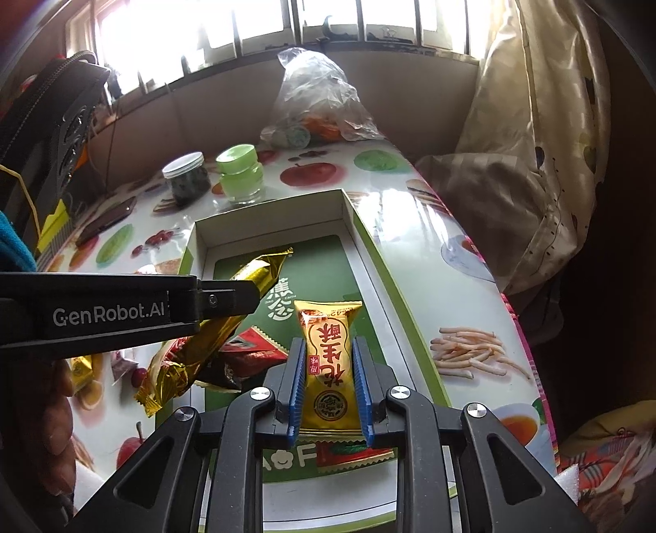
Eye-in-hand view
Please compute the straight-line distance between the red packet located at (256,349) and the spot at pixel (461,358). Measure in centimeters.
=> Estimated: 13.2 centimeters.
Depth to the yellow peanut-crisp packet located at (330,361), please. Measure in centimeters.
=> Roughly 11.2 centimeters from the viewpoint.
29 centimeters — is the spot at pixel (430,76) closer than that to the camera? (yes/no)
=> no
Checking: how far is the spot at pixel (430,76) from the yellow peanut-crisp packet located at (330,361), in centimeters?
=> 65.1 centimeters
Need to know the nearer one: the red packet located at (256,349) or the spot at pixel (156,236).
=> The red packet located at (256,349) is closest.
